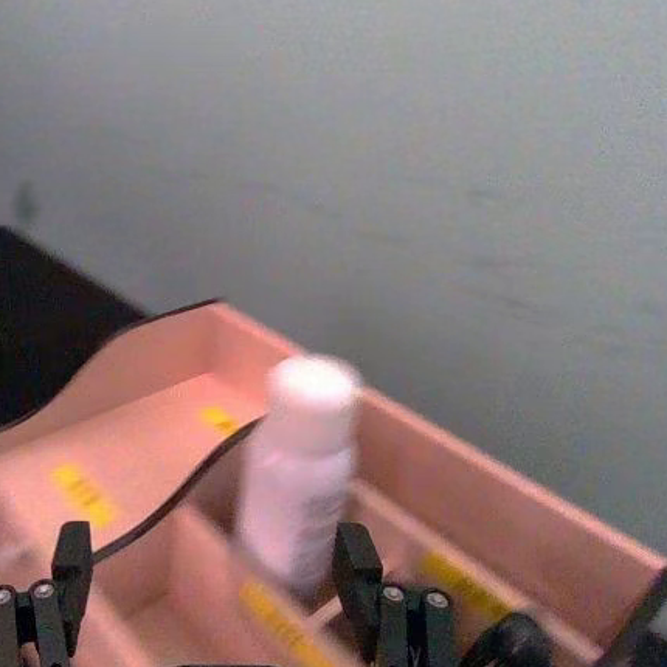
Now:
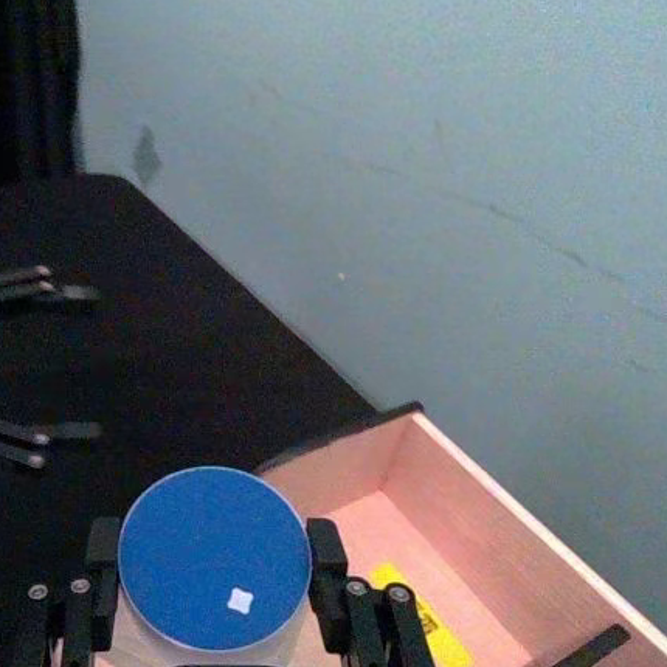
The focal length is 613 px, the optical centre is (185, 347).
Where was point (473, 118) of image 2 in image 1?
[243, 132]
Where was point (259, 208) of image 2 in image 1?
[117, 229]
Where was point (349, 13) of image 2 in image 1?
[158, 74]
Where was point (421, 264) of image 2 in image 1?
[230, 241]
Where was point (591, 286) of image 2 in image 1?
[326, 227]
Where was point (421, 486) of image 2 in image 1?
[227, 355]
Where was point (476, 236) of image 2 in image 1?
[259, 211]
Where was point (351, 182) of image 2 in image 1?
[177, 192]
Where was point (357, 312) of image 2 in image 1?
[196, 291]
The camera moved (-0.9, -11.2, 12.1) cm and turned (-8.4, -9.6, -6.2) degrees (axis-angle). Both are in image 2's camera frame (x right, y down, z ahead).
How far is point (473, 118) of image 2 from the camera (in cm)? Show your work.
Match in image 1: (243, 132)
Lens distortion: small
Without the rotation = (243, 132) rotated by (8.4, 9.6, 6.2) degrees = (388, 29)
Shift in y = 29 − 118 = -89 px
Pixels from centre = 29 − 347 = -318 px
Depth = (focal length × move down − pixels from centre × move ahead) / shift = (613 × (-11.2) − (-318) × 12.1) / (-89) = (-6865.6 − (-3847.8)) / (-89) = -3017.8 / (-89) = 33.9 cm
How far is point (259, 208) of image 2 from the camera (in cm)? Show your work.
Match in image 1: (117, 229)
Lens distortion: small
Without the rotation = (117, 229) rotated by (8.4, 9.6, 6.2) degrees = (238, 131)
Shift in y = 131 − 208 = -77 px
Pixels from centre = 131 − 347 = -216 px
Depth = (focal length × move down − pixels from centre × move ahead) / shift = (613 × (-11.2) − (-216) × 12.1) / (-77) = (-6865.6 − (-2613.6)) / (-77) = -4252 / (-77) = 55.2 cm
